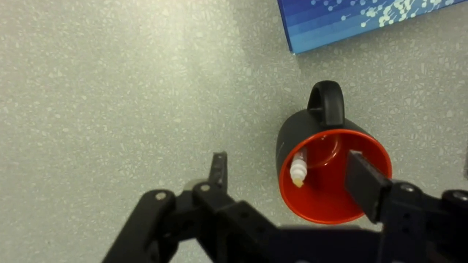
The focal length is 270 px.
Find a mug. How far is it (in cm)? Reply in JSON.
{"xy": [317, 132], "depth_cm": 20.3}
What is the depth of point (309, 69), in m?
0.27
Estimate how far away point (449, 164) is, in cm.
29.9
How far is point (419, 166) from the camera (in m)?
0.30
